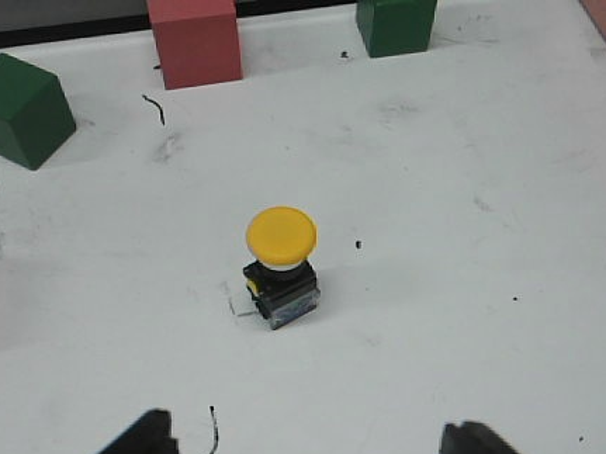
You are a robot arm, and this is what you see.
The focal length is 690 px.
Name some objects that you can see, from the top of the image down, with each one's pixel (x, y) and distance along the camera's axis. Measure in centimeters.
1. red block: [197, 41]; 49.3 cm
2. yellow push button: [277, 236]; 36.9 cm

